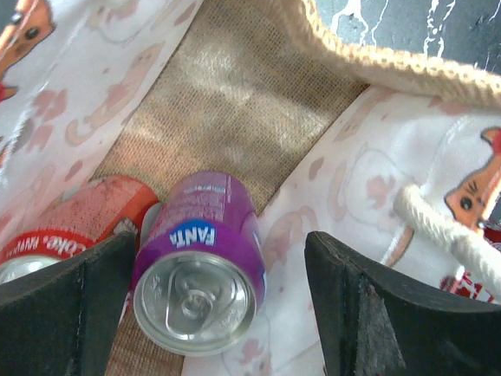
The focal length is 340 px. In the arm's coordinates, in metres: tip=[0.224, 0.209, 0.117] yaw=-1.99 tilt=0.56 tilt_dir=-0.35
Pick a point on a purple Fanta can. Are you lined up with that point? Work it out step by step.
Purple Fanta can: at (199, 264)
Going straight down, the gripper lands at: (220, 237)
Offset right in the image ≈ -0.008 m
Offset up in the image ≈ -0.008 m
Image right, in the arm's axes = (cos(yaw), sin(yaw)) = (cos(-1.99), sin(-1.99)) = (-0.407, -0.913)
Image up, in the arm's axes = (-sin(yaw), cos(yaw)) = (0.913, -0.407)
Move = offset right * image right + offset up * image up = -0.008 * (-0.407, -0.913) + (-0.008) * (0.913, -0.407) = (-0.004, 0.011) m
Target = tip + move = (0.224, 0.209) + (-0.004, 0.011) = (0.220, 0.220) m
Distance to move = sqrt((-0.004)^2 + 0.011^2) = 0.012 m
Lined up (within 0.02 m)? 0.012 < 0.02, so yes
